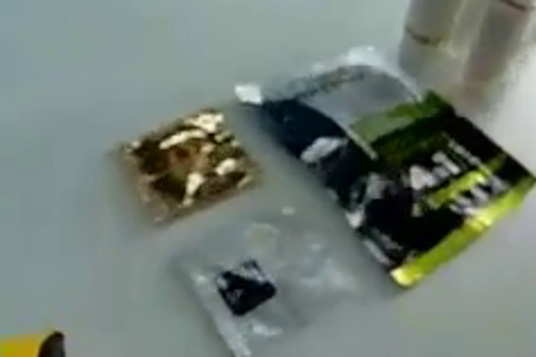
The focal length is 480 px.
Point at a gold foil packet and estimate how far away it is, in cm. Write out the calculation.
Pixel: (188, 163)
Endpoints: (135, 188), (239, 142)
Span in the image = sqrt((239 - 135)**2 + (188 - 142)**2) = 114 px
Physical span ~ 6.3 cm
Distance = focal length * physical span / span in the image = 480 * 6.3 / 114 = 26.5 cm
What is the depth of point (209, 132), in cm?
27.3
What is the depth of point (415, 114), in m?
0.30
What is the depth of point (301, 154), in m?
0.26
